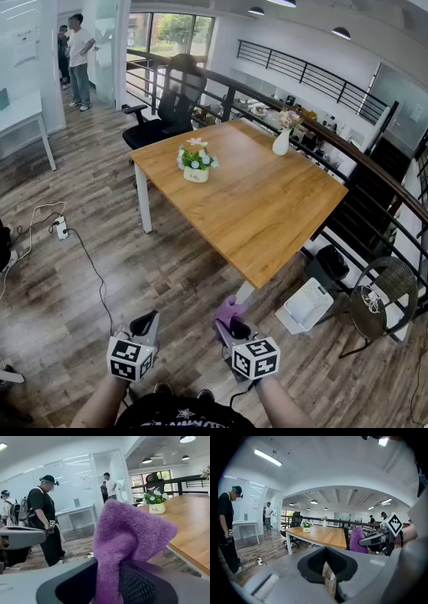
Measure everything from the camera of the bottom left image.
**Question:** Say the depth of the potted plant at pixel x=153, y=502. Measure in m. Just the number.
**Answer:** 0.71

**Question:** How far away does the spot at pixel x=34, y=437 sit from the point where this was shot? Measure in m. Just the number.
**Answer:** 2.57

**Question:** Compute the depth of the spot at pixel x=177, y=513 in camera coordinates. Measure in m. Just the number.
**Answer:** 0.62

